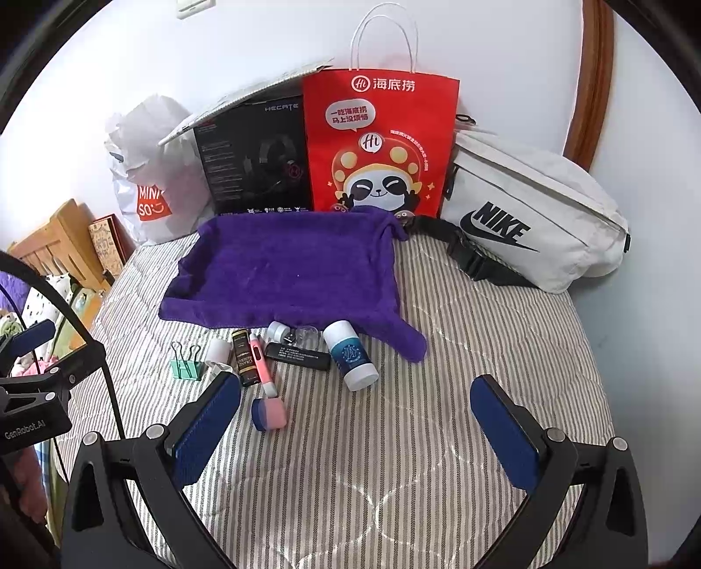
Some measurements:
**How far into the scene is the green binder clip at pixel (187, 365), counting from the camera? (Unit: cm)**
I'd estimate 28.5cm.

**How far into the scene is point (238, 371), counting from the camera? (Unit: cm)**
About 29.8cm.

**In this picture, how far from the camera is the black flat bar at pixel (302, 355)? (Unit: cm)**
Close to 30.4cm.

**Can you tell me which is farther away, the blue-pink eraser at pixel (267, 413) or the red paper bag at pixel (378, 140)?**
It's the red paper bag.

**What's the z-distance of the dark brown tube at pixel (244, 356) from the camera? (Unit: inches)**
Looks like 11.9in.

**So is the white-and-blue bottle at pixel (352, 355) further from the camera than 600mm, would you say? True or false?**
false

